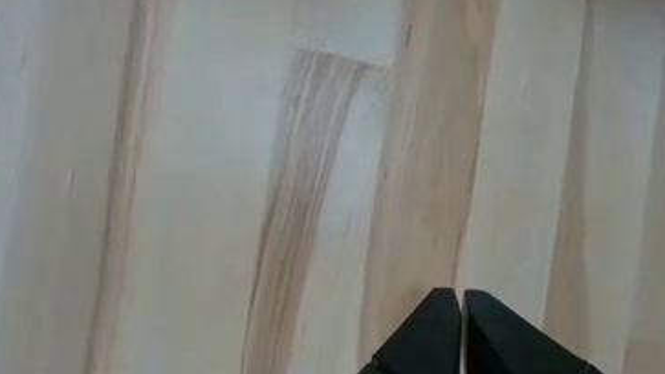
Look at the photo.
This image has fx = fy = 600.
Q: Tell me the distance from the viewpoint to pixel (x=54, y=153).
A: roughly 0.228 metres
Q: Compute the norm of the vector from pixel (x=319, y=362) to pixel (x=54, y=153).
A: roughly 0.127 metres
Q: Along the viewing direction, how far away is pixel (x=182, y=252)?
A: roughly 0.235 metres
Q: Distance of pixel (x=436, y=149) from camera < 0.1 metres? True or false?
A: false
